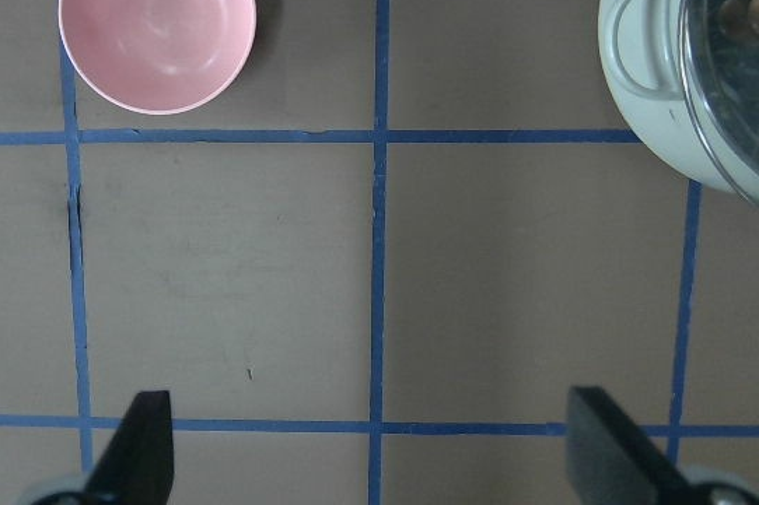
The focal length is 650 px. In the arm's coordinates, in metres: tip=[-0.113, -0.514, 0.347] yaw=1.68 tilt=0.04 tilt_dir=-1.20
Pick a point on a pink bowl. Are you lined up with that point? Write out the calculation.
Pink bowl: pixel (157, 0)
Going straight down, the gripper lands at: (349, 193)
Gap right in the image ≈ -0.142 m
Gap up in the image ≈ 0.147 m
Image right, in the arm's axes = (cos(yaw), sin(yaw)) = (cos(1.68), sin(1.68)) = (-0.109, 0.994)
Image up, in the arm's axes = (-sin(yaw), cos(yaw)) = (-0.994, -0.109)
Move = gap right × image right + gap up × image up = -0.142 × (-0.109, 0.994) + 0.147 × (-0.994, -0.109) = (-0.131, -0.157) m
Goal = tip + move = (-0.113, -0.514) + (-0.131, -0.157) = (-0.244, -0.671) m
Distance to move = √((-0.131)² + (-0.157)²) = 0.204 m
Lined up (within 0.02 m)? 0.204 ≥ 0.02, so no
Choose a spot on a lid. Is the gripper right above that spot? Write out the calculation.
Lid: pixel (720, 2)
Going straight down, the gripper lands at: (349, 193)
Gap right in the image ≈ 0.244 m
Gap up in the image ≈ 0.135 m
Image right, in the arm's axes = (cos(yaw), sin(yaw)) = (cos(1.68), sin(1.68)) = (-0.109, 0.994)
Image up, in the arm's axes = (-sin(yaw), cos(yaw)) = (-0.994, -0.109)
Move = gap right × image right + gap up × image up = 0.244 × (-0.109, 0.994) + 0.135 × (-0.994, -0.109) = (-0.161, 0.228) m
Goal = tip + move = (-0.113, -0.514) + (-0.161, 0.228) = (-0.274, -0.286) m
Distance to move = √((-0.161)² + 0.228²) = 0.279 m
Lined up (within 0.02 m)? 0.279 ≥ 0.02, so no
